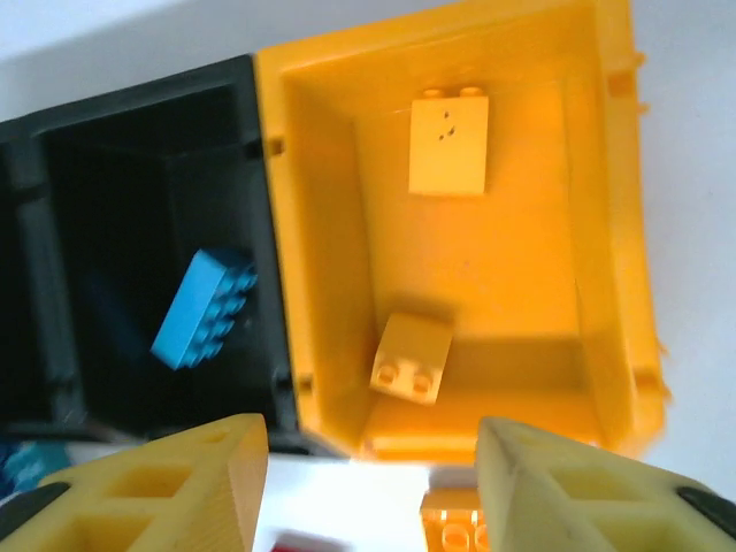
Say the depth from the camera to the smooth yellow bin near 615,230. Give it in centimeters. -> The smooth yellow bin near 615,230 sits about 13.5 centimeters away.
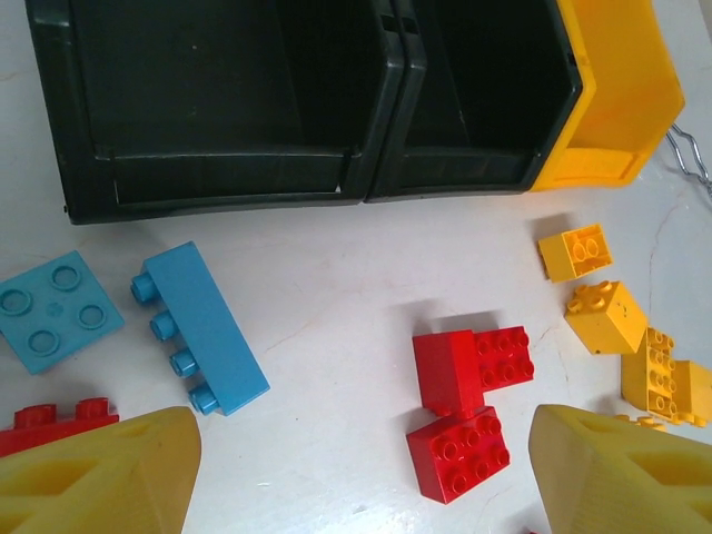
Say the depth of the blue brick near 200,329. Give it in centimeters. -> The blue brick near 200,329 sits about 15.8 centimeters away.
